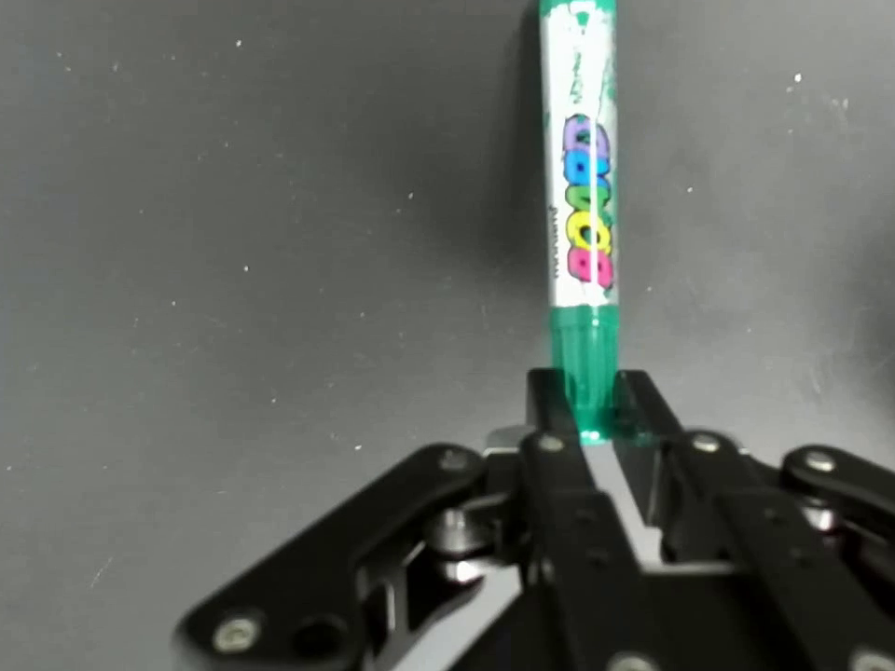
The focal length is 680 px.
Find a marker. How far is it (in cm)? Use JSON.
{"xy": [567, 198], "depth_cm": 16.0}
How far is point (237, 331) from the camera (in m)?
0.213
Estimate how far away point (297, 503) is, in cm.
22.2
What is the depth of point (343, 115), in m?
0.199
